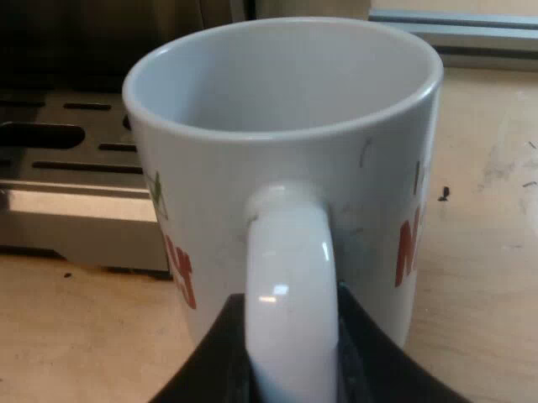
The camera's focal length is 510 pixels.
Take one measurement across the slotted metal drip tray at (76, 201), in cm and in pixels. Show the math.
Physical span ≈ 11.1 cm
Opposite edges: (84, 89), (84, 264)
Span in pixels = 264 − 89 = 175 px
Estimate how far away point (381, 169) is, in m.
0.119
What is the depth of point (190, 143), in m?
0.110
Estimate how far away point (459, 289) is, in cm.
29.5
